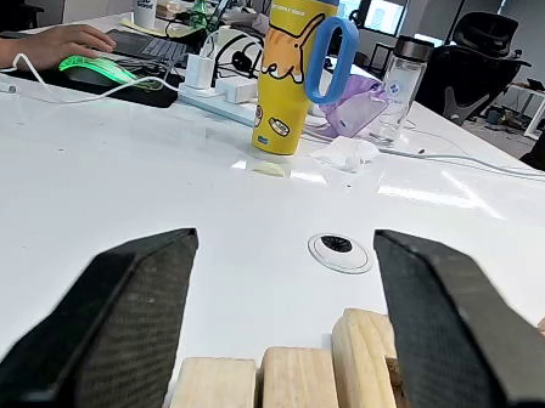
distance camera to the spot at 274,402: 15.6 centimetres
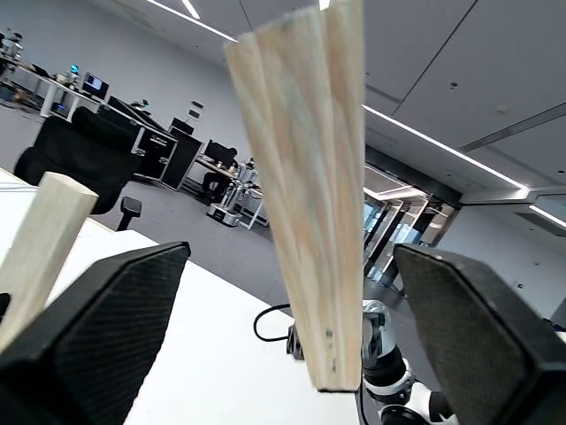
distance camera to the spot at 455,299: 6.2 centimetres
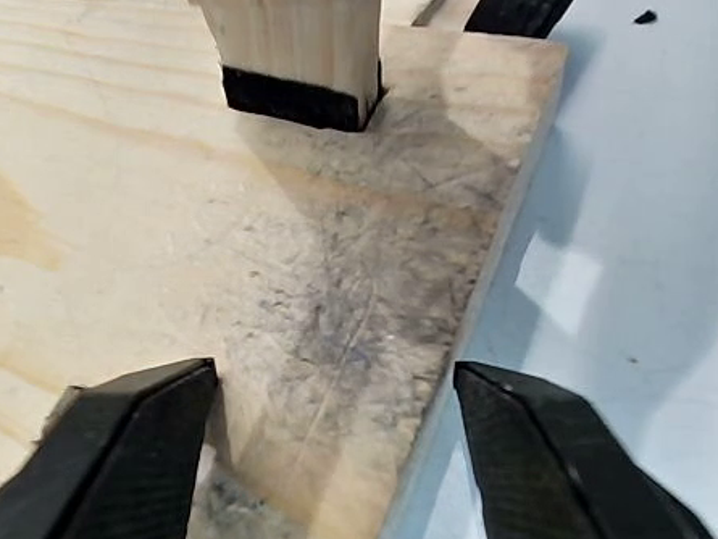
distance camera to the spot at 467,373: 8.7 centimetres
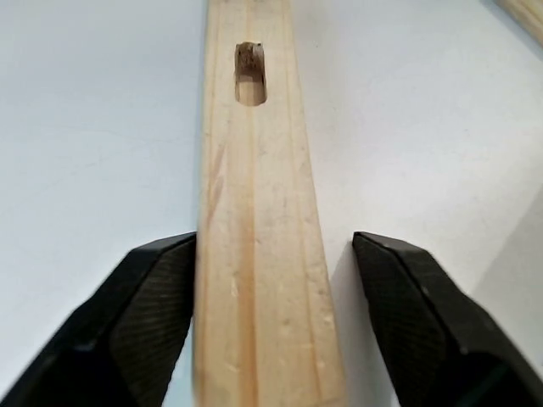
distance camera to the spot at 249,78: 10.8 centimetres
